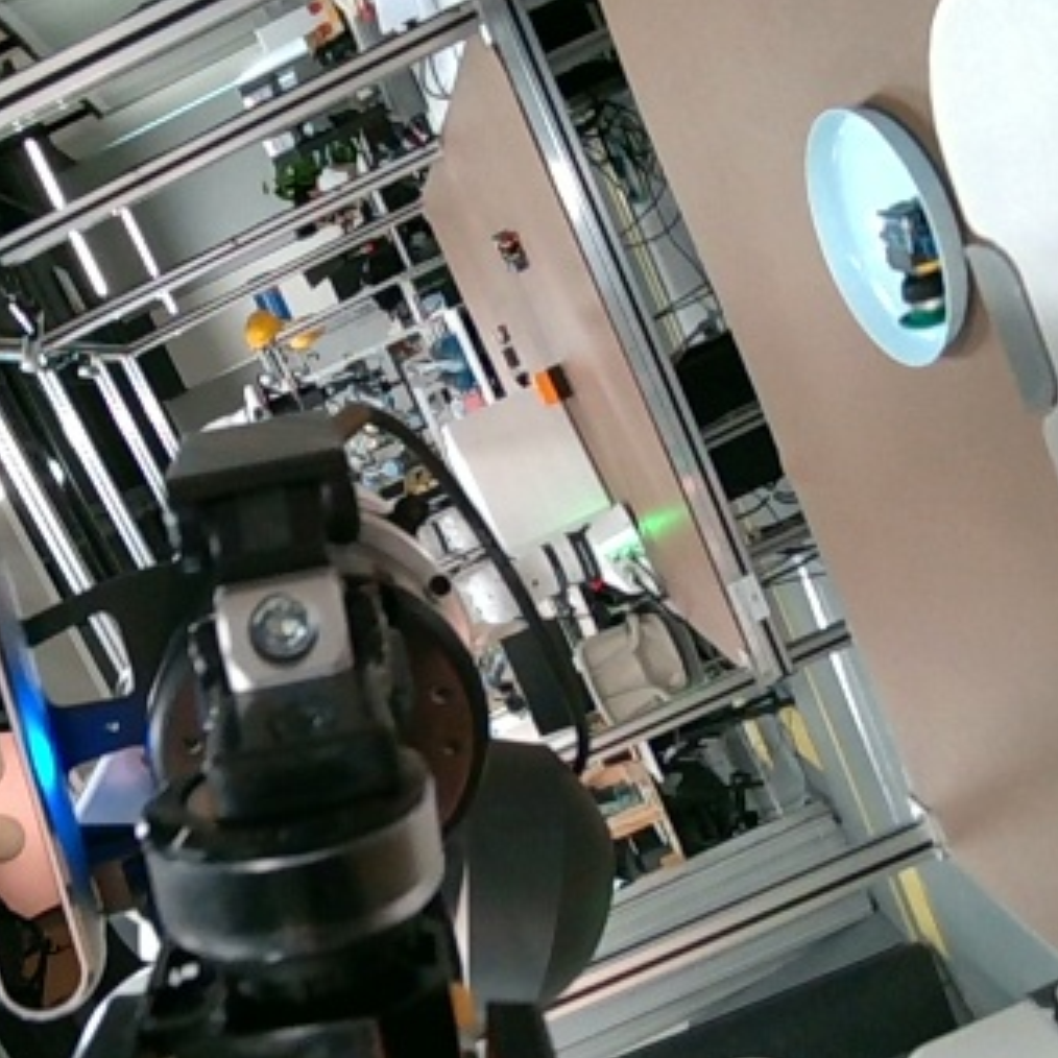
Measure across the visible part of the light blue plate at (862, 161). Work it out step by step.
True size ≈ 17.3 cm
Edges: (848, 110), (931, 360)
Apparent size = √((931 − 848)² + (360 − 110)²) = 263 px
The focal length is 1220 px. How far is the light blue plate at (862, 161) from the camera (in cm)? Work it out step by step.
Depth = focal length × true size / apparent size = 1220 × 17.3 / 263 = 80.3 cm
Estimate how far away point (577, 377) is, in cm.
262.7
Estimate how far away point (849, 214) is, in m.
0.850
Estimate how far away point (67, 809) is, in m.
0.265
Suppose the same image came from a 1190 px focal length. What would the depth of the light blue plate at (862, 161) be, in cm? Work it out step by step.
Depth = focal length × true size / apparent size = 1190 × 17.3 / 263 = 78.3 cm
